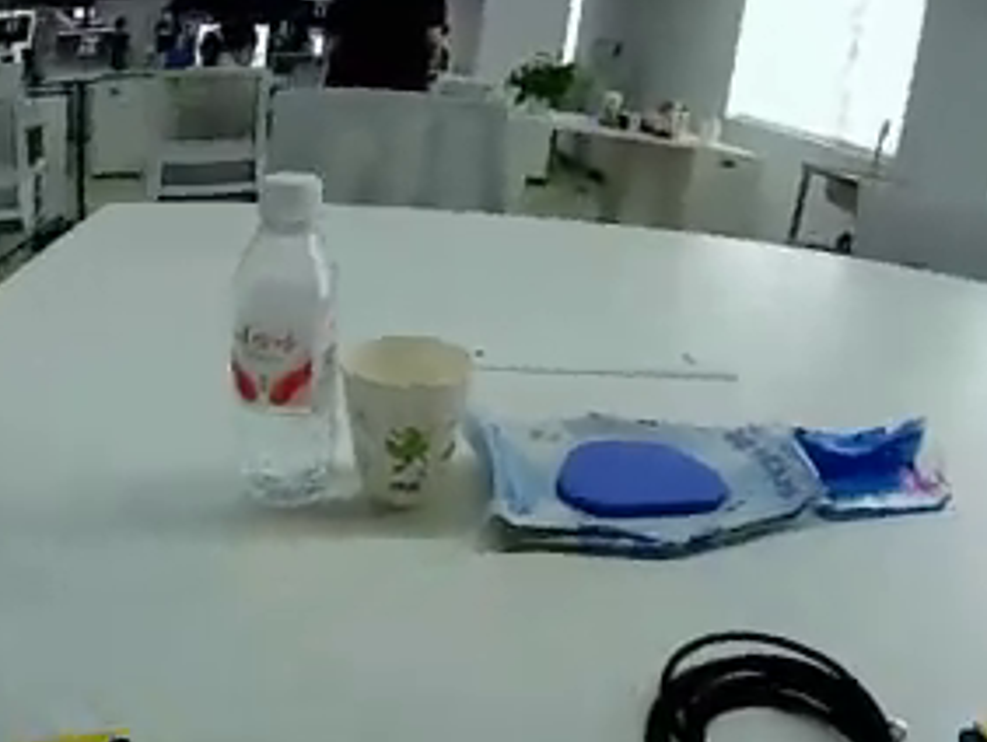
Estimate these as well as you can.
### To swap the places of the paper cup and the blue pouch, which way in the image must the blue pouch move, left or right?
left

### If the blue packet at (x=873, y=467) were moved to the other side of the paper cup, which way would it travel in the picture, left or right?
left

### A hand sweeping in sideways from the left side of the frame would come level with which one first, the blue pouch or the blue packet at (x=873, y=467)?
the blue pouch

